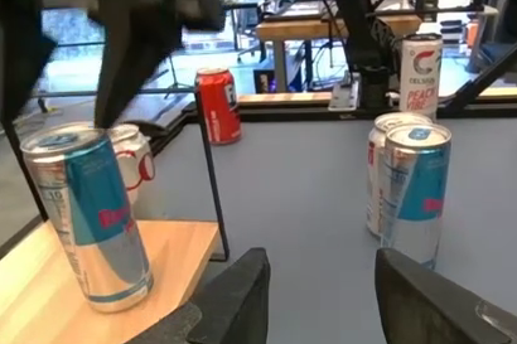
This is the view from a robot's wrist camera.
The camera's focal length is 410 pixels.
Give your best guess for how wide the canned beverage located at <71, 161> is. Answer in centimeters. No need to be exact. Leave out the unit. 5
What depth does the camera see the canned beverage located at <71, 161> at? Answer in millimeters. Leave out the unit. 259
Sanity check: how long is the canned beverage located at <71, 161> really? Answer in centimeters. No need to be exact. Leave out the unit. 14
